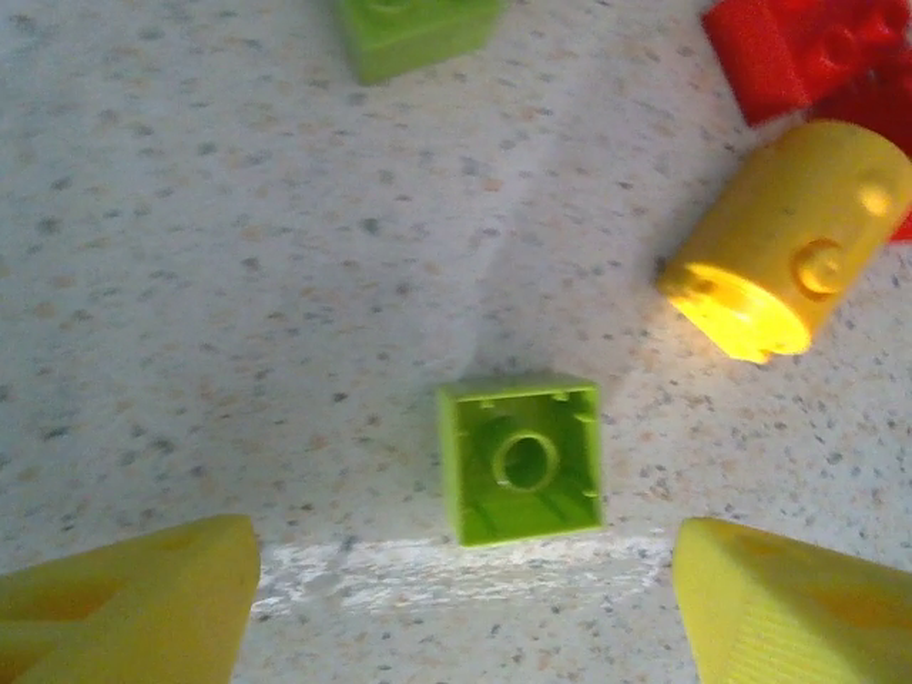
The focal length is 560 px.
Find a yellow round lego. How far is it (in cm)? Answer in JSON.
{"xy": [781, 244], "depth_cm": 11.7}
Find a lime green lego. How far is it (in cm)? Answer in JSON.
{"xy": [522, 458], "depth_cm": 12.9}
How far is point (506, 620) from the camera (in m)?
0.140
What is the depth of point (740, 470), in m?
0.150
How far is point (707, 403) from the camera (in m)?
0.146
